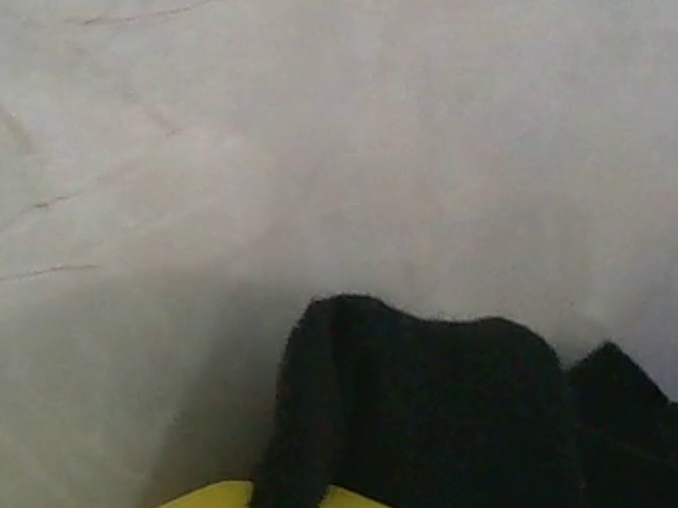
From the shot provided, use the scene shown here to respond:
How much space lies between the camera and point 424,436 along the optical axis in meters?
0.105

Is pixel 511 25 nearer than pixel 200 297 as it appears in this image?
No

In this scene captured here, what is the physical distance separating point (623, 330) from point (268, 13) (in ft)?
0.371

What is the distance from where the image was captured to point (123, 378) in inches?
3.63

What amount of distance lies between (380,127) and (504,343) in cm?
3.6

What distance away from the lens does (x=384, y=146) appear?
120mm

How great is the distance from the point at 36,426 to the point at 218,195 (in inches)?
1.35

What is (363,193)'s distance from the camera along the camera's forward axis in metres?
0.118

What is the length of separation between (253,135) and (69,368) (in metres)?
0.037

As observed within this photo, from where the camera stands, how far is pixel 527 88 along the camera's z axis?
146 millimetres

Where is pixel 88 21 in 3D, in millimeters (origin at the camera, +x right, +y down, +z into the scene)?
(-27, -25, 85)

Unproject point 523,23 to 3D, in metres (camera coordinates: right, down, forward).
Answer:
(0.032, -0.040, 0.143)

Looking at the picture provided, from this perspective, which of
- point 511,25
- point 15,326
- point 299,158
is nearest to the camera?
point 15,326

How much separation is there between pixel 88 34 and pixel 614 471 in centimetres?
10.8

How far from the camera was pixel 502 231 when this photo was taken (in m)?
0.144

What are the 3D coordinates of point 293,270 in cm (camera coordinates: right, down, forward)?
(-0.6, 0.2, 11.0)

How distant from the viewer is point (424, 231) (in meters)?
0.128

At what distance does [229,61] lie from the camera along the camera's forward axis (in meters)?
0.099

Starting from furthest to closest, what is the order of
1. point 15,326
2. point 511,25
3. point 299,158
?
point 511,25
point 299,158
point 15,326

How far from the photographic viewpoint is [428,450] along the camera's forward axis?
10.5cm

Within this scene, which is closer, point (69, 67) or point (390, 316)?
point (69, 67)

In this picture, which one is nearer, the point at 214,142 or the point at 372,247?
the point at 214,142

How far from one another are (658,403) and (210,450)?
0.111 metres
